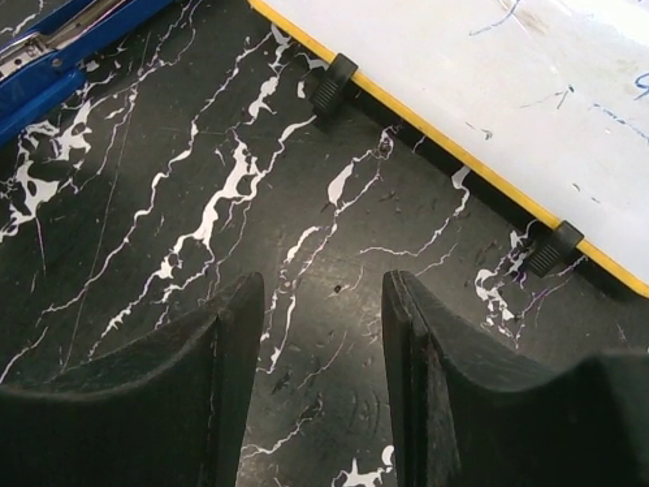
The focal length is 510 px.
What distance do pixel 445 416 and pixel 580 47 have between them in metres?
0.238

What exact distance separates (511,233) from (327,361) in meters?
0.127

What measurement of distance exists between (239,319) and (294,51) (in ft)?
0.808

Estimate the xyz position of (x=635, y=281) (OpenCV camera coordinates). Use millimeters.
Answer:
(161, 20, 257)

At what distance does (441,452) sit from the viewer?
0.211 ft

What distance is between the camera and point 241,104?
1.011ft

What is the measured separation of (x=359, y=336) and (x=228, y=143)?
0.444 feet

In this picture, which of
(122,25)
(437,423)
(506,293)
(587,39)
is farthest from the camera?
(122,25)

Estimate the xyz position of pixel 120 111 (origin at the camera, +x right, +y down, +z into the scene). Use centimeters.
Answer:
(-12.2, -7.9, 30.9)

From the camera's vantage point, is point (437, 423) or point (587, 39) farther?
point (587, 39)

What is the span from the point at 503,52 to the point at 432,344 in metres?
0.211

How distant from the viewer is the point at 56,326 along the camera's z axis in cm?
28.6

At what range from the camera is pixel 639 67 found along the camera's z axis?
0.231 m

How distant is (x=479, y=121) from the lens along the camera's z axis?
26.3 cm

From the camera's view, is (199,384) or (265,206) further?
(265,206)

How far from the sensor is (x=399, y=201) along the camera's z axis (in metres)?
0.295

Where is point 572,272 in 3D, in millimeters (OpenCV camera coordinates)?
(142, 17, 284)

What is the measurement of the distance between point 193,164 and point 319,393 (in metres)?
0.148

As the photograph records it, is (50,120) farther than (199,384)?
Yes

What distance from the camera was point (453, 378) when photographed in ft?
0.226

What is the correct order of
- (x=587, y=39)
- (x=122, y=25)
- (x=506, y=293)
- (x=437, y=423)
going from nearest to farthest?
(x=437, y=423), (x=587, y=39), (x=506, y=293), (x=122, y=25)

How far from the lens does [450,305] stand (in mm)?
283

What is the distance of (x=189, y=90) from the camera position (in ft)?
1.020
